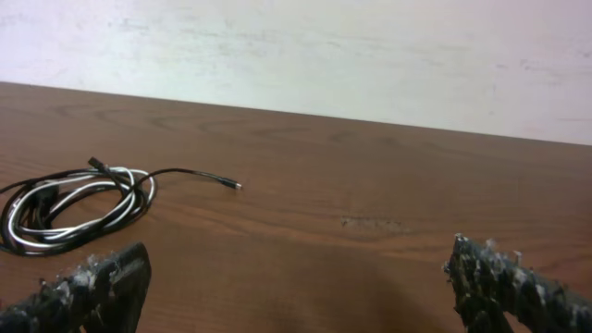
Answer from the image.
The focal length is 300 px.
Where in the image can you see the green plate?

The camera can't see the green plate from here.

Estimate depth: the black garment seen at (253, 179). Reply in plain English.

I don't see the black garment anywhere in the frame.

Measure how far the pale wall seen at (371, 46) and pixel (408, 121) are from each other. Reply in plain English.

The distance is about 16.2 centimetres.

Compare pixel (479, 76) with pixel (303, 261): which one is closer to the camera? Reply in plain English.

Pixel (303, 261), it seems.

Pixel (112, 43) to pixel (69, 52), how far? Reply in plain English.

Somewhere around 10.3 centimetres.

